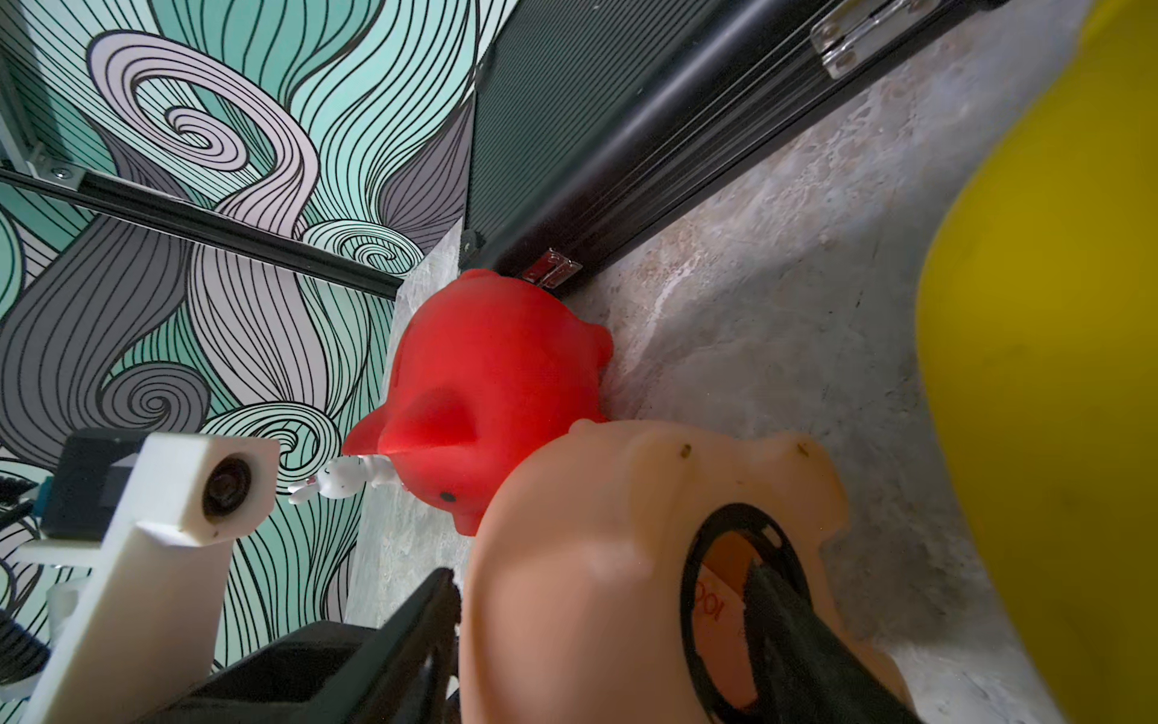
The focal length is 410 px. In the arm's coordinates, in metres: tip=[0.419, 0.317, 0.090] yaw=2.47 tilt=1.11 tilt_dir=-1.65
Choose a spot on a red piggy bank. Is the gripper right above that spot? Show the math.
Red piggy bank: pixel (489, 376)
Where the gripper would land: (763, 570)
Error right in the picture ≈ -0.069 m
Error up in the picture ≈ 0.068 m
Picture right, in the arm's axes = (cos(yaw), sin(yaw)) = (cos(2.47), sin(2.47)) = (-0.783, 0.622)
Picture up, in the arm's axes = (-sin(yaw), cos(yaw)) = (-0.622, -0.783)
Move = error right * picture right + error up * picture up = -0.069 * (-0.783, 0.622) + 0.068 * (-0.622, -0.783) = (0.012, -0.096) m
Goal = tip + move = (0.419, 0.317) + (0.012, -0.096) = (0.431, 0.221) m
Distance to move = sqrt(0.012^2 + (-0.096)^2) = 0.097 m
Lined up (within 0.02 m)? 0.097 >= 0.02, so no
